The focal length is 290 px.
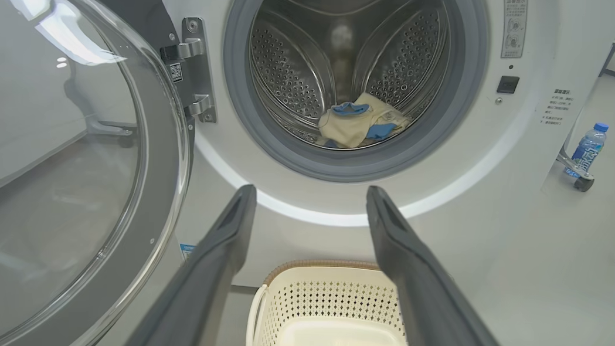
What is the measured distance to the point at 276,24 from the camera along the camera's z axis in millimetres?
612

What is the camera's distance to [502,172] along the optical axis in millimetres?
394

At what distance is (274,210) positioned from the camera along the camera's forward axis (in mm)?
476

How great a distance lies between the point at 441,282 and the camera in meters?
0.07

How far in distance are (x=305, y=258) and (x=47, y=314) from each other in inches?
14.42

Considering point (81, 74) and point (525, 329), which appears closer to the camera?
point (81, 74)

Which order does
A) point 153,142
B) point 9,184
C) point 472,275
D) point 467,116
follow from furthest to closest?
point 472,275 → point 467,116 → point 153,142 → point 9,184

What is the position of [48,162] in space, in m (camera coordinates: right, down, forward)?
(-0.198, -0.008, 0.215)

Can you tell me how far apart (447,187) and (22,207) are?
0.48m

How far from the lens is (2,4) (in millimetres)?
154

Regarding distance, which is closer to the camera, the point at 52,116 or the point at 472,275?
the point at 52,116

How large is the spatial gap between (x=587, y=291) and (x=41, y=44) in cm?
99.6

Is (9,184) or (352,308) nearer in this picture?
(9,184)

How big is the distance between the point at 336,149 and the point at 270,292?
0.27 metres

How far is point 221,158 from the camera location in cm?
44.3

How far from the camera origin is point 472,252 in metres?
0.49

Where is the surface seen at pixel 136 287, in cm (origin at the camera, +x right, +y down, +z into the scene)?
(-14.1, 9.4, 24.2)

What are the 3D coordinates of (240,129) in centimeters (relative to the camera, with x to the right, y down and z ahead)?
(-9.7, -6.4, 41.6)

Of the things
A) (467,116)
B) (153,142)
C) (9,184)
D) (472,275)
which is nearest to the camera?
(9,184)

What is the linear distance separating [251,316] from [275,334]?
14.1 cm

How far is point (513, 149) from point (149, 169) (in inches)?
17.62

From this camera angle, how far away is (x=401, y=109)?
49.3cm

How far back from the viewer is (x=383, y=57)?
2.271ft
